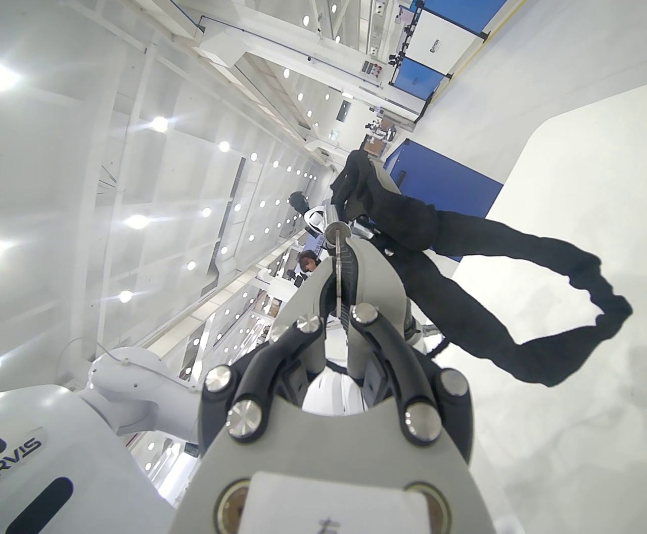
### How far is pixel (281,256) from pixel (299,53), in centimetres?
415.1 cm

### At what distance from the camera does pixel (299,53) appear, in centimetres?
366.9 cm

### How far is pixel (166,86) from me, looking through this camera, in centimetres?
287.3 cm

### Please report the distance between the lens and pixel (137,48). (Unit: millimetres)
2358 mm

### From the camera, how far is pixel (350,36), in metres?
5.226 m

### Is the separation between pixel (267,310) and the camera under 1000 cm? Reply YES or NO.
YES

